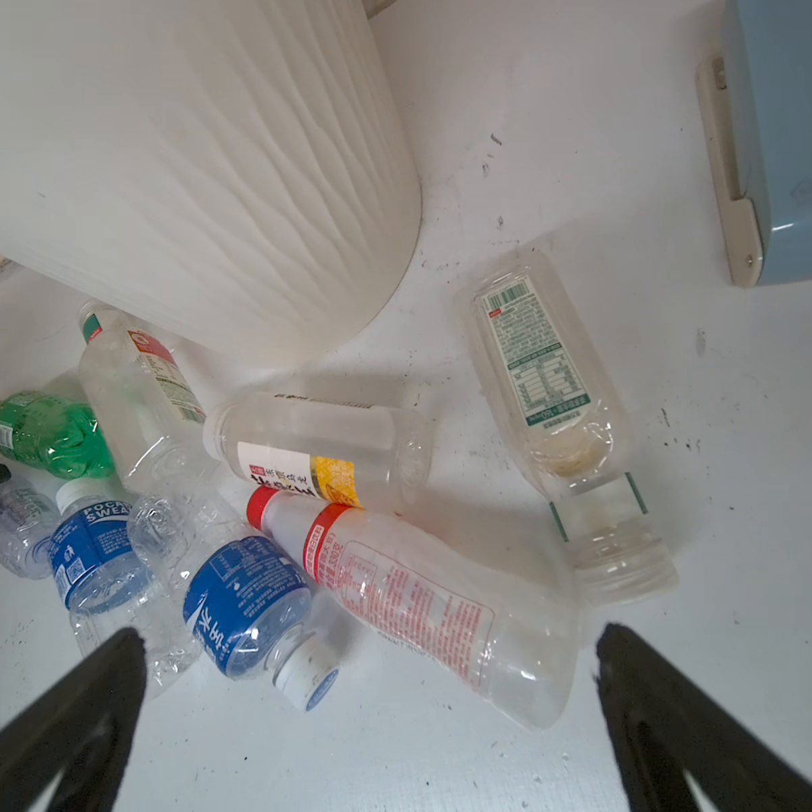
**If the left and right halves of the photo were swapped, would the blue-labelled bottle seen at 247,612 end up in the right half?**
yes

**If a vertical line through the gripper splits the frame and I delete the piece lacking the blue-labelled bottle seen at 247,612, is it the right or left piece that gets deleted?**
right

